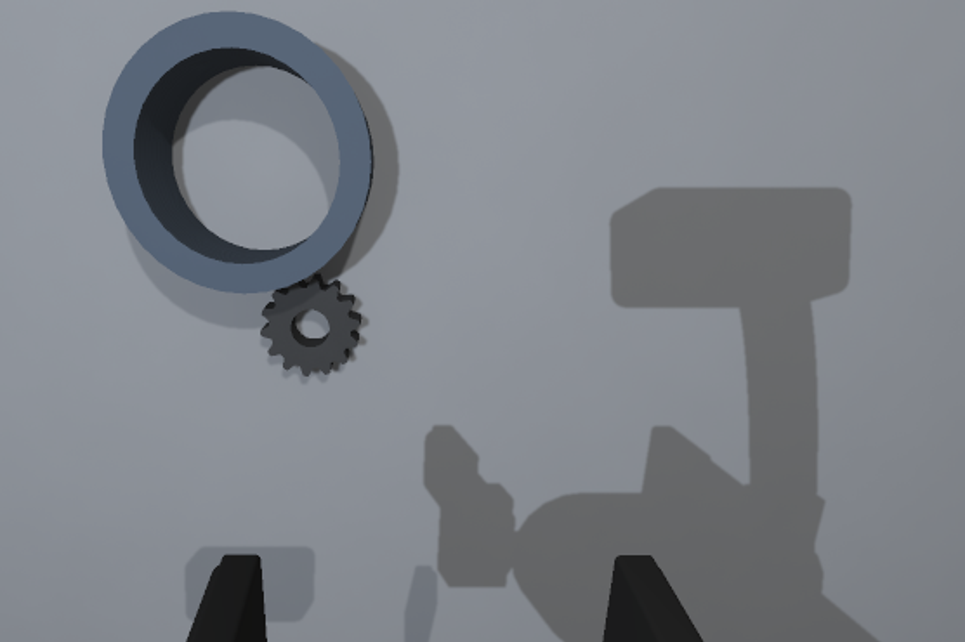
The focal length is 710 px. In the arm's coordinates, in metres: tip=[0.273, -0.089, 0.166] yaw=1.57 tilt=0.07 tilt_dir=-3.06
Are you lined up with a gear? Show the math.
Gear: pixel (297, 340)
Spot straight below the gripper: (410, 350)
Error right in the image ≈ -0.051 m
Error up in the image ≈ 0.008 m
Image right, in the arm's axes = (cos(yaw), sin(yaw)) = (cos(1.57), sin(1.57)) = (0.001, 1.000)
Image up, in the arm's axes = (-sin(yaw), cos(yaw)) = (-1.000, 0.001)
Move = error right × image right + error up × image up = -0.051 × (0.001, 1.000) + 0.008 × (-1.000, 0.001) = (-0.008, -0.051) m
New position = tip + move = (0.273, -0.089) + (-0.008, -0.051) = (0.265, -0.140) m
Distance to move = √((-0.008)² + (-0.051)²) = 0.052 m
Lined up (within 0.02 m)? 0.052 ≥ 0.02, so no
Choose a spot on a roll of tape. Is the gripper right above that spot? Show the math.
Roll of tape: pixel (150, 141)
Spot straight below the gripper: (410, 350)
Error right in the image ≈ -0.104 m
Error up in the image ≈ 0.092 m
Image right, in the arm's axes = (cos(yaw), sin(yaw)) = (cos(1.57), sin(1.57)) = (0.001, 1.000)
Image up, in the arm's axes = (-sin(yaw), cos(yaw)) = (-1.000, 0.001)
Move = error right × image right + error up × image up = -0.104 × (0.001, 1.000) + 0.092 × (-1.000, 0.001) = (-0.092, -0.104) m
New position = tip + move = (0.273, -0.089) + (-0.092, -0.104) = (0.181, -0.193) m
Distance to move = √((-0.092)² + (-0.104)²) = 0.139 m
Lined up (within 0.02 m)? 0.139 ≥ 0.02, so no
